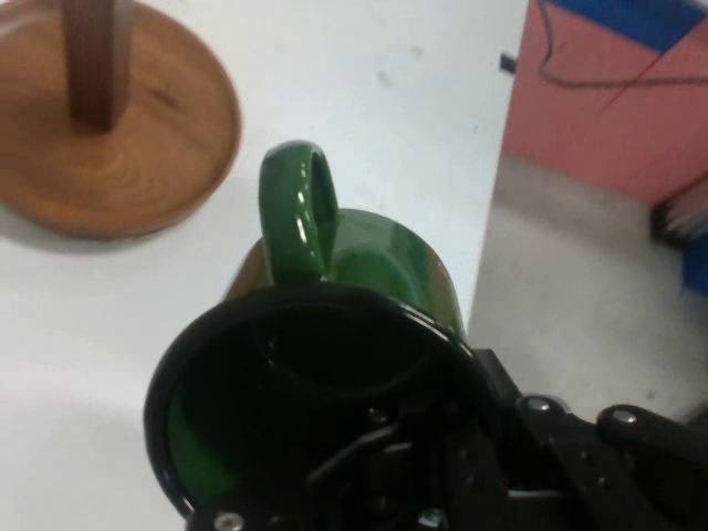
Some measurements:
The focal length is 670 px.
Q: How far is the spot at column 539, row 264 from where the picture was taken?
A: about 118.1 centimetres
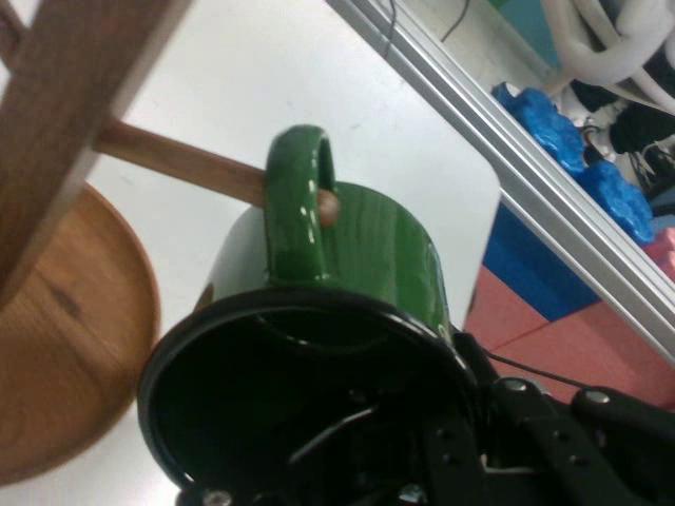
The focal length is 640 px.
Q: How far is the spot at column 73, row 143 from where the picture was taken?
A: about 16.1 centimetres
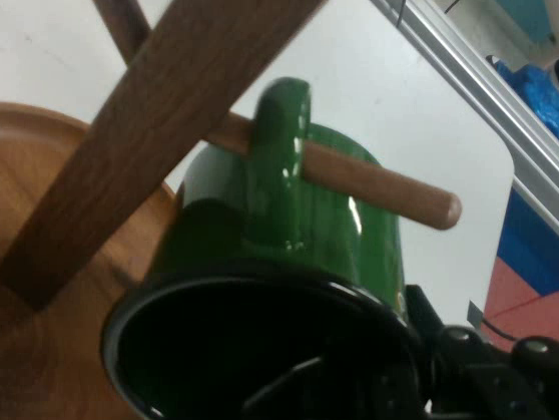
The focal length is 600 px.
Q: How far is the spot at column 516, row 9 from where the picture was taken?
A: about 236.4 centimetres
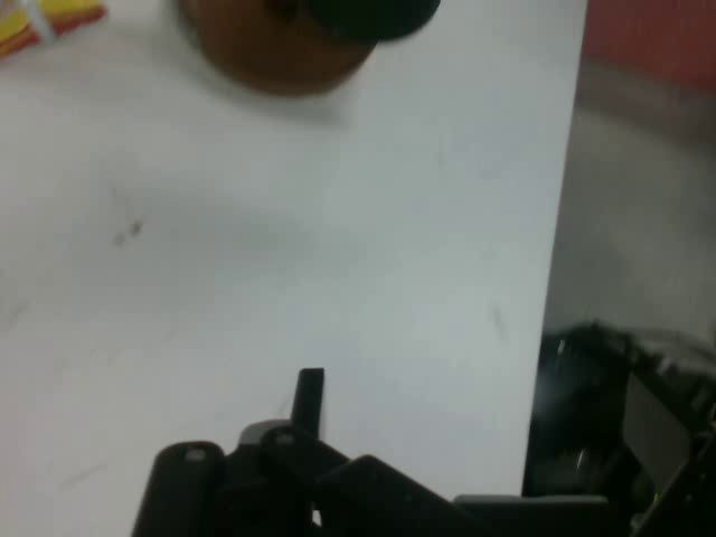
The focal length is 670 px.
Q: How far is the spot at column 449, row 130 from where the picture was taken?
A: about 50.8 centimetres
